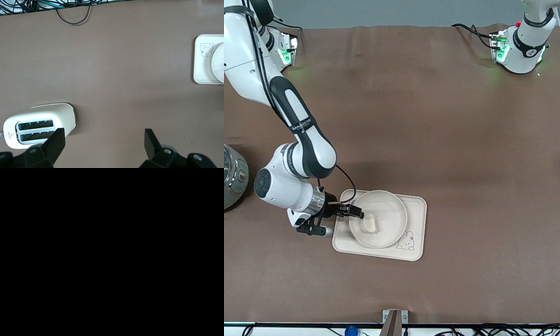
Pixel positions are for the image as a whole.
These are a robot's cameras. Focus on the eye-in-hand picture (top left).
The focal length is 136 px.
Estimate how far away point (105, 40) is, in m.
0.616
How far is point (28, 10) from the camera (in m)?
0.610
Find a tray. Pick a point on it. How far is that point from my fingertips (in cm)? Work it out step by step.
Where the fingertips would meet: pixel (104, 136), depth ~ 16.4 cm
Tray: pixel (203, 70), depth ~ 61.6 cm
Forward = object depth - fingertip depth = 61.6 - 16.4 = 45.2 cm
Right of the fingertips ~ 42.3 cm
Down from the fingertips ~ -13.2 cm
Distance = sqrt(forward**2 + right**2 + down**2) = sqrt(45.2**2 + 42.3**2 + (-13.2)**2) = 63.3 cm
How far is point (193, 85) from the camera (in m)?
0.623
